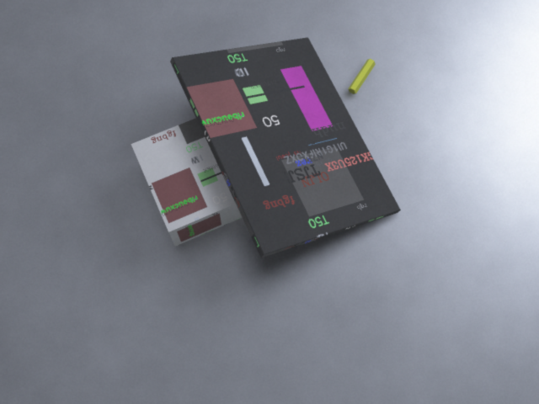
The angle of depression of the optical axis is 72 deg.
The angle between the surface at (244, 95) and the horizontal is 23 deg.
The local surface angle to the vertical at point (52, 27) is 90 deg.
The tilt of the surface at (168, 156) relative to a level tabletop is 0 deg.
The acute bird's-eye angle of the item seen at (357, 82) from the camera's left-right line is 58 deg.
